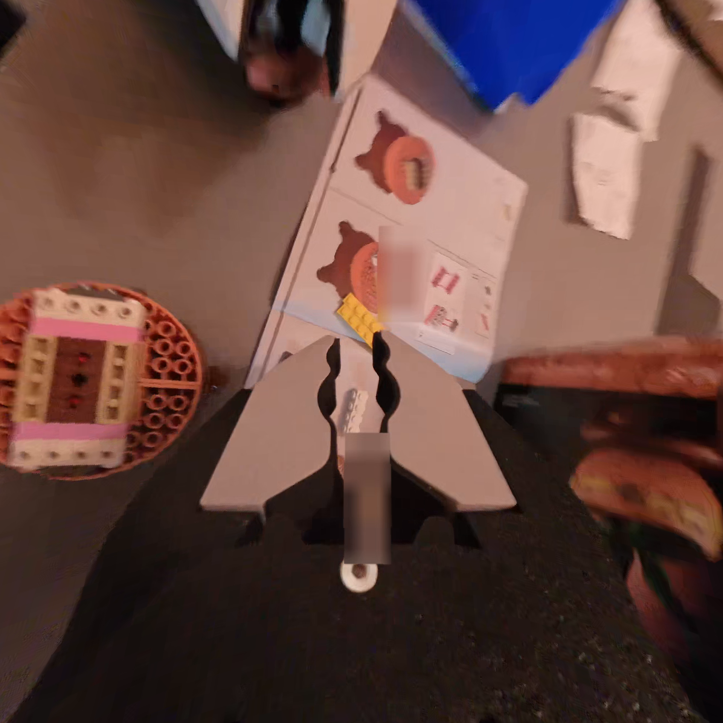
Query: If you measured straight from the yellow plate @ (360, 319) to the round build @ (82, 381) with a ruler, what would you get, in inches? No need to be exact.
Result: Roughly 6 in.
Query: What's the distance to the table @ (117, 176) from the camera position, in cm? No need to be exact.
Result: Roughly 17 cm.
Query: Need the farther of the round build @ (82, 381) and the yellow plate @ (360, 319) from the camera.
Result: The yellow plate.
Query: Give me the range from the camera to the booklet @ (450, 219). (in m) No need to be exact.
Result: Roughly 0.25 m.
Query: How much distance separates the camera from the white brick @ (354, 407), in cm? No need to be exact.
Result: Roughly 21 cm.
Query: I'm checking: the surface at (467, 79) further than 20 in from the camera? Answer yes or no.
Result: No.
